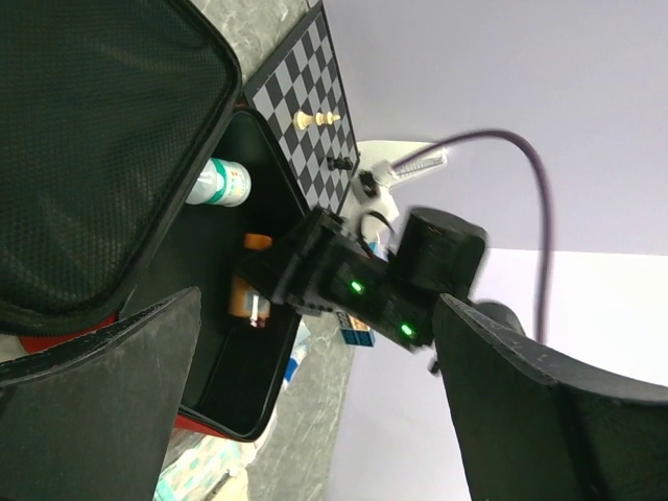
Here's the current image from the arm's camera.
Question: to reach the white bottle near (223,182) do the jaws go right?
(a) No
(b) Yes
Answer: a

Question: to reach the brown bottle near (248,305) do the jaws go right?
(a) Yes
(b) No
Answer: b

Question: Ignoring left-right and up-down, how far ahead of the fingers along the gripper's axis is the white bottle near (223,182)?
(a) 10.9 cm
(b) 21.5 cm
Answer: b

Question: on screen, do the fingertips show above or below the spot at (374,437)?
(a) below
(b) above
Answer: b

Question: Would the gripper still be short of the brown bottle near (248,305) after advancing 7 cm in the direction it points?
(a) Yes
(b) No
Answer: a

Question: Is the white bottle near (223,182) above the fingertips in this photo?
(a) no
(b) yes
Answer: b

